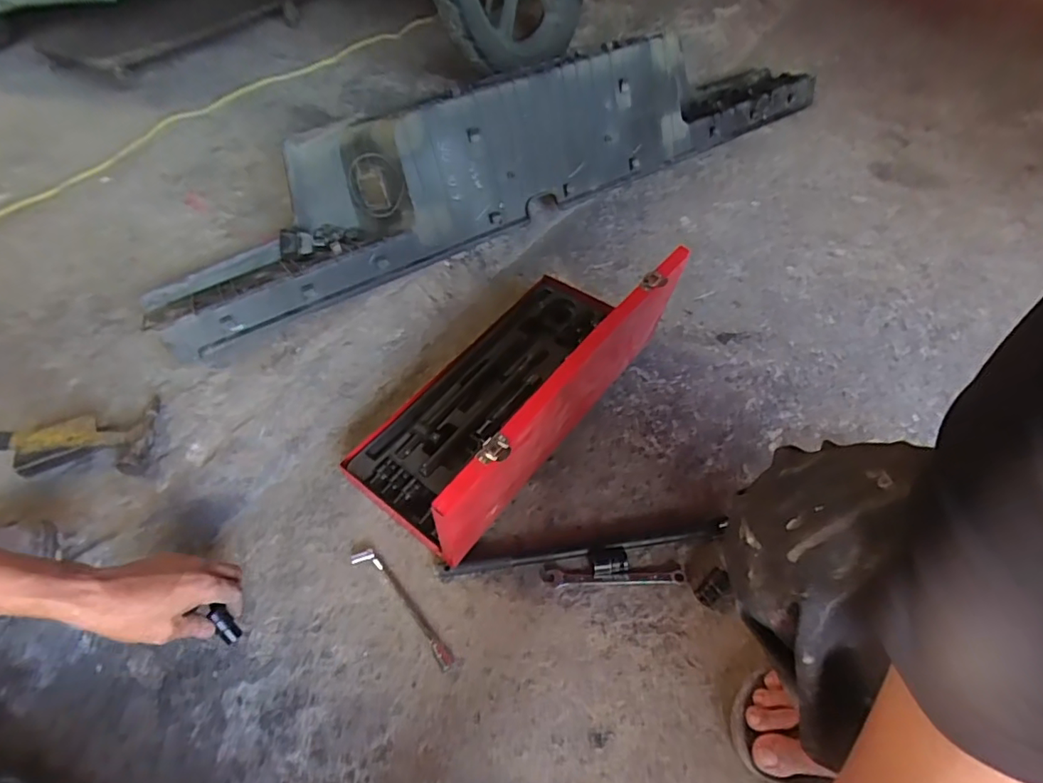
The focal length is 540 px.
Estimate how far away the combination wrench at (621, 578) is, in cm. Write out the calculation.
Edge pixels: (541, 578), (685, 578)
Actual span across the line of sight: about 16.4 cm
Span in the image = 685 - 541 = 144 px
Distance = focal length * actual span / span in the image = 540 * 16.4 / 144 = 61.5 cm
